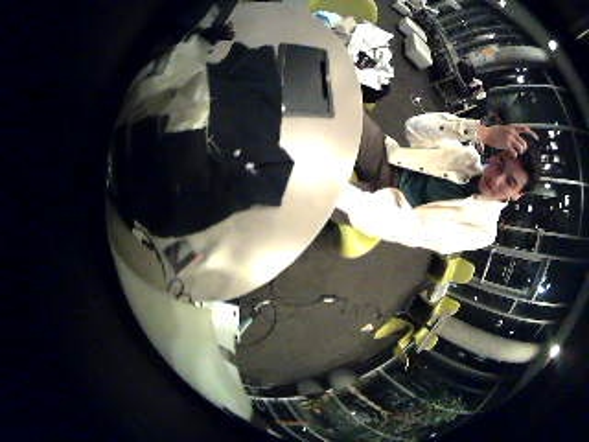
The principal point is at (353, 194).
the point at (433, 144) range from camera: 45.9 cm.
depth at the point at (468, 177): 44.2 cm.
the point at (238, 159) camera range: 19.8 cm.
